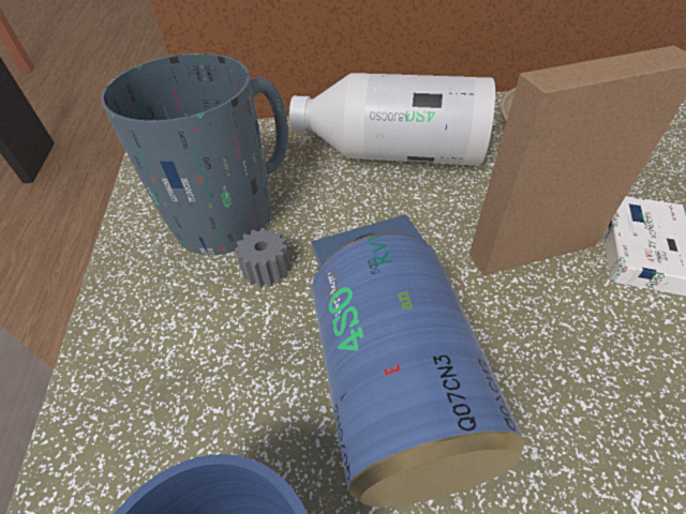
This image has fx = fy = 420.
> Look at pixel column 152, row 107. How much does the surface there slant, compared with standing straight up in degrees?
1
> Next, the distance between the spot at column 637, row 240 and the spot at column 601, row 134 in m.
0.10
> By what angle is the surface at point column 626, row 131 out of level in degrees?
90
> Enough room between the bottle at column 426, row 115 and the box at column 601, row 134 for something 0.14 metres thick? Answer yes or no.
no
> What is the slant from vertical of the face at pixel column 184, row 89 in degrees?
1
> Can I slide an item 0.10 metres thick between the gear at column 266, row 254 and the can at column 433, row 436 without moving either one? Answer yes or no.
no
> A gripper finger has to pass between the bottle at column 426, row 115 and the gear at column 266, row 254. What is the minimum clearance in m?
0.10
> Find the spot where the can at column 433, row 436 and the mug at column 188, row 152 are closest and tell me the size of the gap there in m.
0.09
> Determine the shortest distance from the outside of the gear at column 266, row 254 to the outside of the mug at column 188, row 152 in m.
0.01
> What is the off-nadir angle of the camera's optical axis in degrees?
42
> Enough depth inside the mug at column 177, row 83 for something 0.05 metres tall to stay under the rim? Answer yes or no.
yes
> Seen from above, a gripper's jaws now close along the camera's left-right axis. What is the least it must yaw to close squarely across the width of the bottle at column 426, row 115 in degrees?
79
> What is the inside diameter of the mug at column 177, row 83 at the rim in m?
0.08
